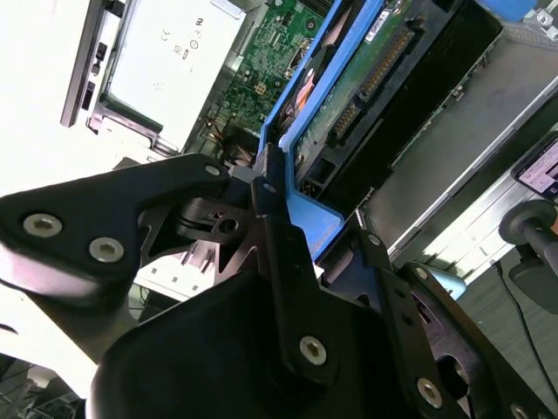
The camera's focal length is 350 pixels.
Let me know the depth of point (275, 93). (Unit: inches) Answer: 16.8 in
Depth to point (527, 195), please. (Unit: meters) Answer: 0.511 m
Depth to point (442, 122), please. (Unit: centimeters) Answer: 41.9 cm
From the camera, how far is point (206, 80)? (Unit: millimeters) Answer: 286 mm
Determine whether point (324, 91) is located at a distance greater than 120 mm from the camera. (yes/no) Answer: yes
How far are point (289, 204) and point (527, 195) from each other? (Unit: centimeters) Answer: 53.3 cm
